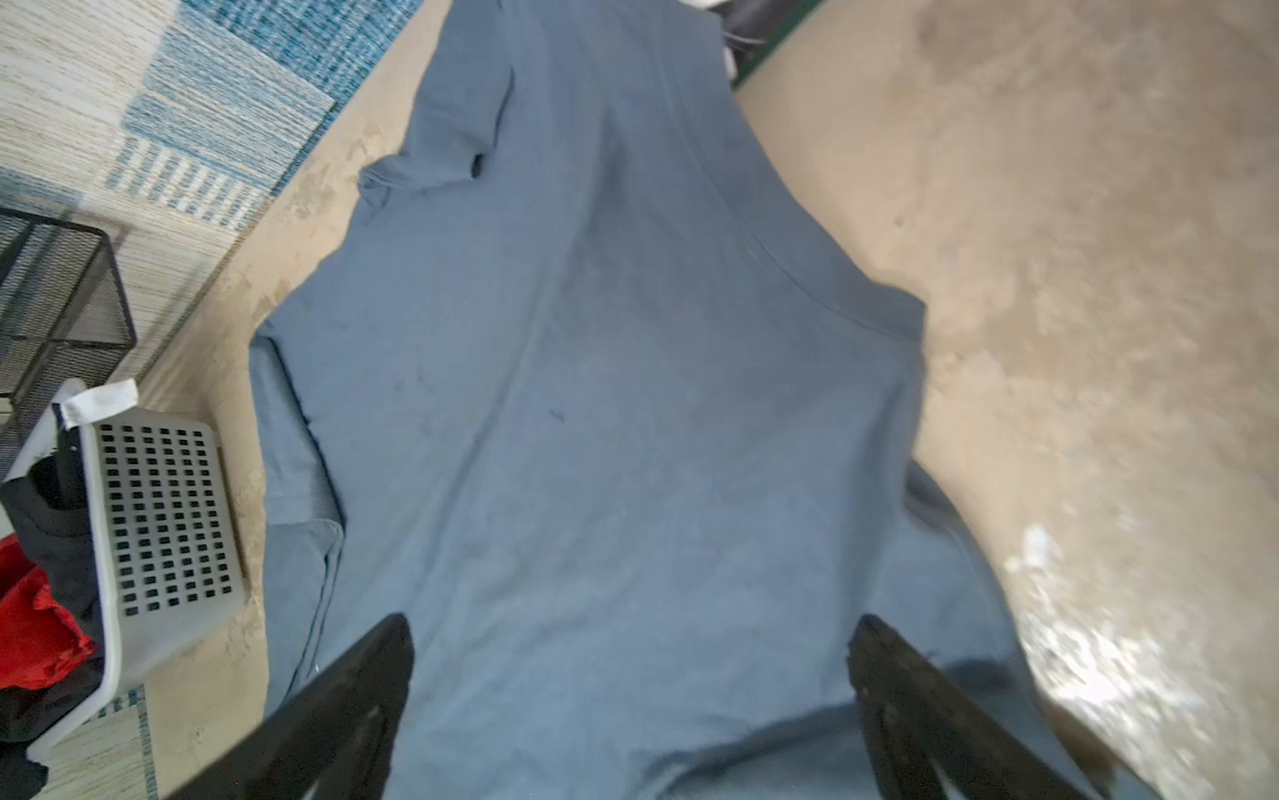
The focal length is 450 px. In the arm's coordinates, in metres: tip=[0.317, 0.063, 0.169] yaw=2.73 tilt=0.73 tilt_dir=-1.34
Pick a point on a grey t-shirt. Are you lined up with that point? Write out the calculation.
Grey t-shirt: at (588, 376)
Going straight down, the gripper lands at: (769, 528)
Gap right in the image ≈ -0.106 m
Gap up in the image ≈ 0.079 m
Image right, in the arm's axes = (cos(yaw), sin(yaw)) = (cos(2.73), sin(2.73)) = (-0.916, 0.400)
Image up, in the arm's axes = (-sin(yaw), cos(yaw)) = (-0.400, -0.916)
Move = gap right × image right + gap up × image up = -0.106 × (-0.916, 0.400) + 0.079 × (-0.400, -0.916) = (0.065, -0.115) m
Target = tip + move = (0.317, 0.063) + (0.065, -0.115) = (0.382, -0.052) m
Distance to move = √(0.065² + (-0.115)²) = 0.132 m
Lined up (within 0.02 m)? 0.132 ≥ 0.02, so no
